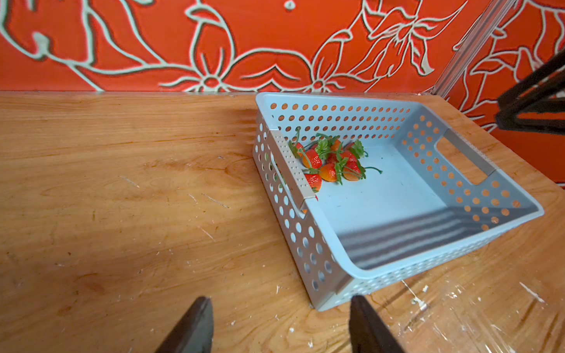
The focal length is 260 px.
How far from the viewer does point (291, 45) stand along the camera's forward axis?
452 millimetres

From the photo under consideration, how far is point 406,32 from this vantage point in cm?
55.8

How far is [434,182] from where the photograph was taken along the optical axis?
15.86 inches

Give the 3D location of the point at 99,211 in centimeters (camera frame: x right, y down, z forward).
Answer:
(-16.5, 2.9, 23.6)

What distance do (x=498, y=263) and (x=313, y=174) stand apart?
0.258 meters

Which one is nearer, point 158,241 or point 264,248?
point 158,241

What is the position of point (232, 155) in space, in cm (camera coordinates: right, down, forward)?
(-6.3, -2.6, 33.3)

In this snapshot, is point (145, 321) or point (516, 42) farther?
point (516, 42)

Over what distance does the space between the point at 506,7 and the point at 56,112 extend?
0.915m

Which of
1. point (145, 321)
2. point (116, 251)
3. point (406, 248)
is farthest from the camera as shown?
point (406, 248)

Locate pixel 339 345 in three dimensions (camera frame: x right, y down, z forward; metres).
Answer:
(0.046, 0.129, 0.222)

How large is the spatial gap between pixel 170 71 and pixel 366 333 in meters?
0.411

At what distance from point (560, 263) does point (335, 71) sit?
456 mm

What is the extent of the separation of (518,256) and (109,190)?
20.01 inches

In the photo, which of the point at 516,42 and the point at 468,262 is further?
the point at 516,42

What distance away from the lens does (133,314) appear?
0.195 metres

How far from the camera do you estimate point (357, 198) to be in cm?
34.5

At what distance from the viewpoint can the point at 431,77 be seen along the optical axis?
716mm

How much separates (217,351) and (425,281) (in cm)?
22.4

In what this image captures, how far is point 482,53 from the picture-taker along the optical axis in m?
0.673

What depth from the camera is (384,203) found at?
0.355 m

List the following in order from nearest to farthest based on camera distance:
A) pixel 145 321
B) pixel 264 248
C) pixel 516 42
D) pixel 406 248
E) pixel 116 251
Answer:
pixel 145 321
pixel 116 251
pixel 264 248
pixel 406 248
pixel 516 42

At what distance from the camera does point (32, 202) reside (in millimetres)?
225
